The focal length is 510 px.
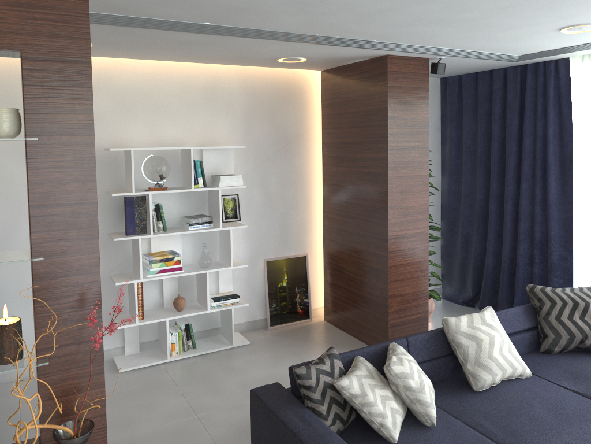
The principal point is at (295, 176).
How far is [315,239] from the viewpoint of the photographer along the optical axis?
17.5 feet

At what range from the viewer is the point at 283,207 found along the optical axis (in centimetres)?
512

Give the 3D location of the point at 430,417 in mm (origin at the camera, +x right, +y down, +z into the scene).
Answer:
(716, 1279, 2707)

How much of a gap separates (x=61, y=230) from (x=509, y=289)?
4831 mm

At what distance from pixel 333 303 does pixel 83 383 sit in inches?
150

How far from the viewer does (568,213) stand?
4.61 meters

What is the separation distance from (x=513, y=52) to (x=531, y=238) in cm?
187

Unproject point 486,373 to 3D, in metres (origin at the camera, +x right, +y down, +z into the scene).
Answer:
(1.17, 1.20, 3.11)

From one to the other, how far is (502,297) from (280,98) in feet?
9.96

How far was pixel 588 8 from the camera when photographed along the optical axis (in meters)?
2.80

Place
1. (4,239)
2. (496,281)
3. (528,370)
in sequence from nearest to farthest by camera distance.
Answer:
(528,370) < (4,239) < (496,281)

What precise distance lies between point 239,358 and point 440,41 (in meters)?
3.04

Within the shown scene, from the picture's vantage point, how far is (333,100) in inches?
194

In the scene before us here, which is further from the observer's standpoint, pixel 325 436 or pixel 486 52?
pixel 486 52

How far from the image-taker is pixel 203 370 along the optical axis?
4.17m

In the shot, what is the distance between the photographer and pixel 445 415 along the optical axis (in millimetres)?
2864

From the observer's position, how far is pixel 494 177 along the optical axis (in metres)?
5.25

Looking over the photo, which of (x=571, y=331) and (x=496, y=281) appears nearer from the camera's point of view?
(x=571, y=331)

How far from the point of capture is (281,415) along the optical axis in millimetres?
2516

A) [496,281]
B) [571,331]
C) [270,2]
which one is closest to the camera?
[270,2]

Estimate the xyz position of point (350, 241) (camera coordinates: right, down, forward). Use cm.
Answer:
(51, 61, 479)

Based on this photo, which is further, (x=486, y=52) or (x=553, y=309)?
(x=486, y=52)

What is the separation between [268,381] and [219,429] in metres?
0.71
